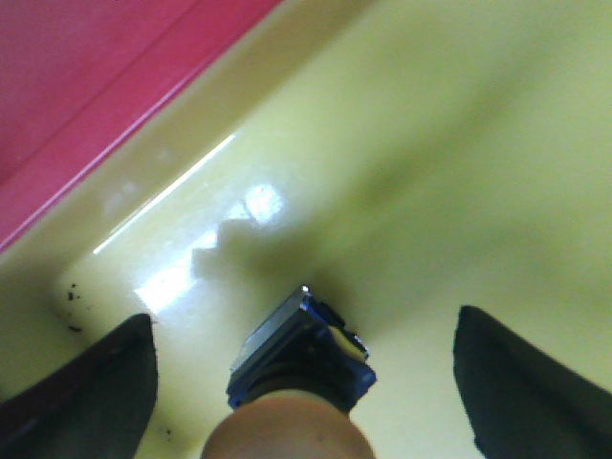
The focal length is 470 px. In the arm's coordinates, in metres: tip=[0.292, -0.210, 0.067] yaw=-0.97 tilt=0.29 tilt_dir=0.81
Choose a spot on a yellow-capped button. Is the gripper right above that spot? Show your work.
Yellow-capped button: at (301, 367)
Going straight down, the gripper lands at: (318, 326)
Gap right in the picture ≈ -0.005 m
Gap up in the picture ≈ -0.011 m
Picture right, in the arm's axes = (cos(yaw), sin(yaw)) = (cos(-0.97), sin(-0.97)) = (0.565, -0.825)
Picture up, in the arm's axes = (-sin(yaw), cos(yaw)) = (0.825, 0.565)
Move = gap right · picture right + gap up · picture up = -0.005 · (0.565, -0.825) + (-0.011) · (0.825, 0.565) = (-0.012, -0.002) m
Goal = tip + move = (0.292, -0.210) + (-0.012, -0.002) = (0.280, -0.212) m
Distance to move = √((-0.012)² + (-0.002)²) = 0.012 m
Lined up (within 0.02 m)? 0.012 < 0.02, so yes
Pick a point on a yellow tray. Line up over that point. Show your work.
Yellow tray: at (430, 172)
Going straight down, the gripper lands at: (318, 326)
Gap right in the picture ≈ 0.038 m
Gap up in the picture ≈ 0.043 m
Picture right, in the arm's axes = (cos(yaw), sin(yaw)) = (cos(-0.97), sin(-0.97)) = (0.565, -0.825)
Picture up, in the arm's axes = (-sin(yaw), cos(yaw)) = (0.825, 0.565)
Move = gap right · picture right + gap up · picture up = 0.038 · (0.565, -0.825) + 0.043 · (0.825, 0.565) = (0.057, -0.007) m
Goal = tip + move = (0.292, -0.210) + (0.057, -0.007) = (0.349, -0.217) m
Distance to move = √(0.057² + (-0.007)²) = 0.057 m
Lined up before the move (within 0.02 m)? 0.057 ≥ 0.02, so no
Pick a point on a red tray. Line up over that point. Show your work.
Red tray: at (87, 86)
Going straight down, the gripper lands at: (318, 326)
Gap right in the picture ≈ -0.079 m
Gap up in the picture ≈ 0.076 m
Picture right, in the arm's axes = (cos(yaw), sin(yaw)) = (cos(-0.97), sin(-0.97)) = (0.565, -0.825)
Picture up, in the arm's axes = (-sin(yaw), cos(yaw)) = (0.825, 0.565)
Move = gap right · picture right + gap up · picture up = -0.079 · (0.565, -0.825) + 0.076 · (0.825, 0.565) = (0.018, 0.108) m
Goal = tip + move = (0.292, -0.210) + (0.018, 0.108) = (0.310, -0.102) m
Distance to move = √(0.018² + 0.108²) = 0.109 m
Lined up before the move (within 0.02 m)? 0.109 ≥ 0.02, so no
